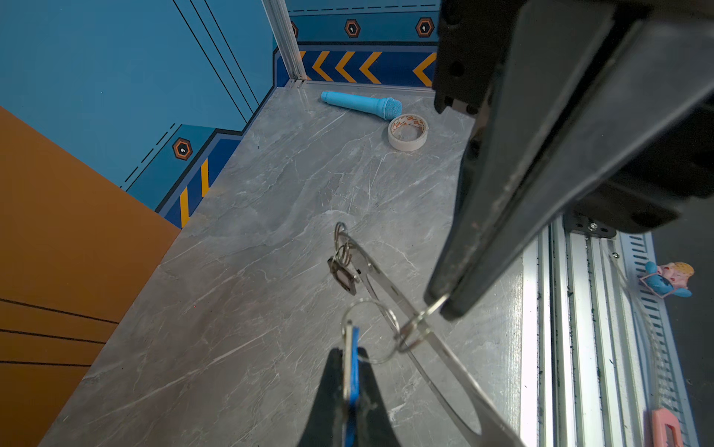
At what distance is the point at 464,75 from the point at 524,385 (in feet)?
1.389

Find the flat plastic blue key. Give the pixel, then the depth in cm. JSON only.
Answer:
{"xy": [350, 361], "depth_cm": 8.0}

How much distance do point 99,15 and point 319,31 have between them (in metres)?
0.504

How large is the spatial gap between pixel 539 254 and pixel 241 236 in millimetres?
581

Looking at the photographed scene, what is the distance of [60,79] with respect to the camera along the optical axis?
0.367m

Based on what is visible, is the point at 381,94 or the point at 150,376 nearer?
the point at 150,376

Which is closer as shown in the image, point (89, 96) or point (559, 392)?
point (559, 392)

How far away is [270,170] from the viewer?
0.631m

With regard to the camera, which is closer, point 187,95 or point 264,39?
point 187,95

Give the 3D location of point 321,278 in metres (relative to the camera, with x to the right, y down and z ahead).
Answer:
(-0.050, 0.104, 0.473)

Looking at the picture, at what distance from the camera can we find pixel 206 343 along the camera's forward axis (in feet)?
1.479

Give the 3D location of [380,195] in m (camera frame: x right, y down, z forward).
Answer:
(0.070, -0.047, 0.540)

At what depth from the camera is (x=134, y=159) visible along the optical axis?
47.5 centimetres

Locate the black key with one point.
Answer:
(343, 276)

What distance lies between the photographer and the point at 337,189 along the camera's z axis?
1.861 feet

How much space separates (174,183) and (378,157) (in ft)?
1.514

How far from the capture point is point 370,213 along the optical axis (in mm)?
523

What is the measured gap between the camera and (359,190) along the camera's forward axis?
1.822 feet

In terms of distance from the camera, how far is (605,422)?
1.057ft
